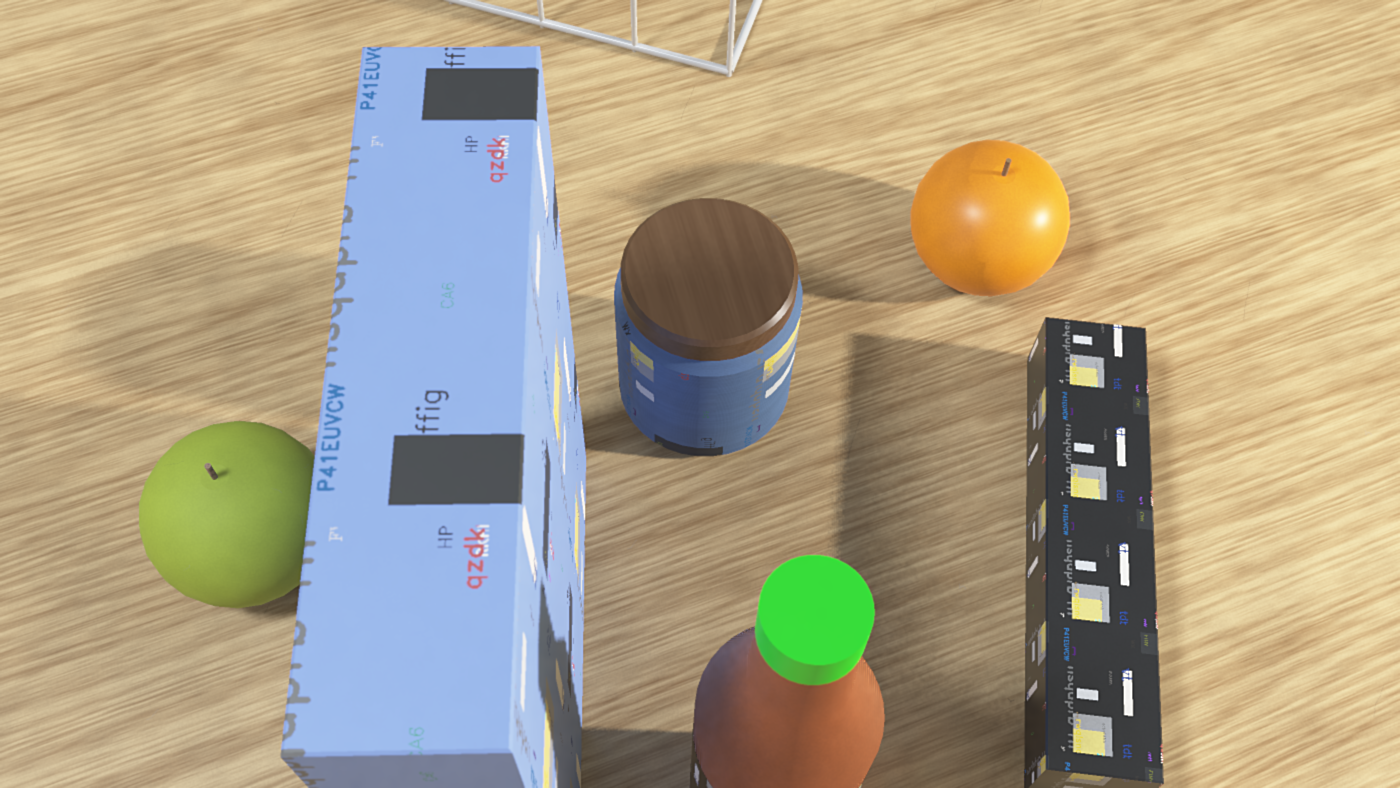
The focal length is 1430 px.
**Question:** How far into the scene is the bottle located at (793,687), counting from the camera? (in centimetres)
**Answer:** 38.4 cm

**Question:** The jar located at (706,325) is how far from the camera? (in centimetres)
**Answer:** 56.5 cm

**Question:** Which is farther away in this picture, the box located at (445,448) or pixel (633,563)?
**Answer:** Pixel (633,563)

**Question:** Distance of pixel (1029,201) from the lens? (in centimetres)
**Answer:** 64.0 cm

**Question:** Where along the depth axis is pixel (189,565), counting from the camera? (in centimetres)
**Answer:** 55.9 cm

